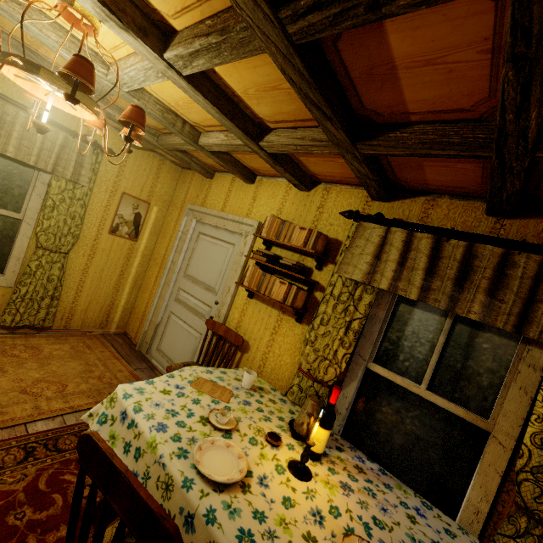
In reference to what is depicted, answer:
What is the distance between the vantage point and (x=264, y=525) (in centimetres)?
117

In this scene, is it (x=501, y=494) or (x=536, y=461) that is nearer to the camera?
(x=536, y=461)

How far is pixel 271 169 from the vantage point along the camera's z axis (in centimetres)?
301

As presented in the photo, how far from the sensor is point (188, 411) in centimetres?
173

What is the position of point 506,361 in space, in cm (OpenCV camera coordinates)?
(154, 59, 178)

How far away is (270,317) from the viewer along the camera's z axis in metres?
2.87

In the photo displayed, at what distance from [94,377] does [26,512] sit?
1599 mm

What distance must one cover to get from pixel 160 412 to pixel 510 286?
7.32ft

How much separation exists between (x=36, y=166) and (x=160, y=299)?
215 cm

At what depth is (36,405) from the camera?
2.45 metres

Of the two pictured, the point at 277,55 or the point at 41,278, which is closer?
the point at 277,55

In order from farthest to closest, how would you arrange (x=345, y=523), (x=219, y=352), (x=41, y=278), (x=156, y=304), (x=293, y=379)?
(x=156, y=304) → (x=41, y=278) → (x=219, y=352) → (x=293, y=379) → (x=345, y=523)

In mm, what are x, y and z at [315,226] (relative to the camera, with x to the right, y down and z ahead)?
(444, -453, 2762)

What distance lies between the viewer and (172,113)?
2.44 m

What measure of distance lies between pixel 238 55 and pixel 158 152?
3272 millimetres

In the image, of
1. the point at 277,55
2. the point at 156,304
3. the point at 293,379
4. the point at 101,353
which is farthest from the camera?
the point at 156,304

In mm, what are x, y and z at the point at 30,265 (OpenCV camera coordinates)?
(-2916, -67, 3291)

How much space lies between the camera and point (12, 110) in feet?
9.08

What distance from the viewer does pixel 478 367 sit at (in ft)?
6.10

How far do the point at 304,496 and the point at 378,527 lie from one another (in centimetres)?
40

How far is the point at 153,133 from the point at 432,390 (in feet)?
12.3

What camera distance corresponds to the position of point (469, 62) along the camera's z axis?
1.04 meters

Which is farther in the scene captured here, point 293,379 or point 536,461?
point 293,379
